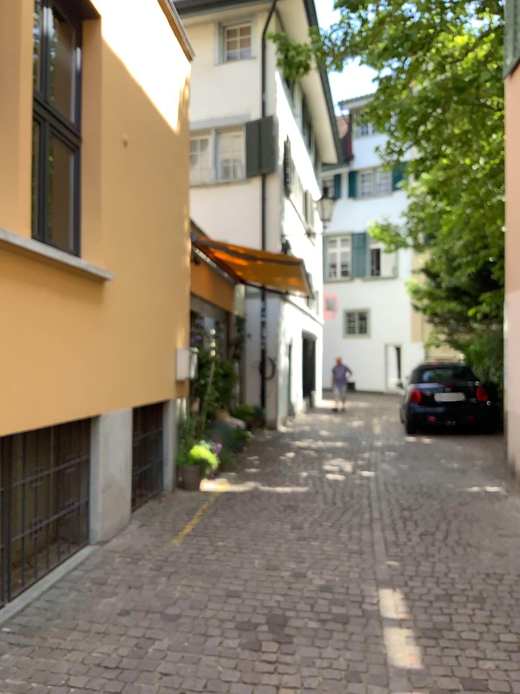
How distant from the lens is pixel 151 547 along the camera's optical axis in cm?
434

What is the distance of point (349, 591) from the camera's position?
3609 mm

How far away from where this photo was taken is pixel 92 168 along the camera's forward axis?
14.9 feet

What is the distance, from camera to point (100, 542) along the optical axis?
4.43 metres

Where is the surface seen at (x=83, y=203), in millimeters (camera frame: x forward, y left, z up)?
(4473, 1359, 1085)

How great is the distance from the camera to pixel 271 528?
193 inches

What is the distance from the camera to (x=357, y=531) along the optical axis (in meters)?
4.85

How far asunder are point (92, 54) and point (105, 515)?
3.58 meters

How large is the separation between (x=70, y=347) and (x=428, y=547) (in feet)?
9.89

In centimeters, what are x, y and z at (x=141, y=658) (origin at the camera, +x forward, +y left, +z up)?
(277, 57, -149)

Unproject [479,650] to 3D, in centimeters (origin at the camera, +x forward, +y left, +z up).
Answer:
(291, -109, -153)

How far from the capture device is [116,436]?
15.5 ft

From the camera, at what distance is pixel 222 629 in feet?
10.1

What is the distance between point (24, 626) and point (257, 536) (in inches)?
78.7

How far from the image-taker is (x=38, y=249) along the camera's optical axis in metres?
3.44

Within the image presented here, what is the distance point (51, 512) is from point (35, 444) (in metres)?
0.60
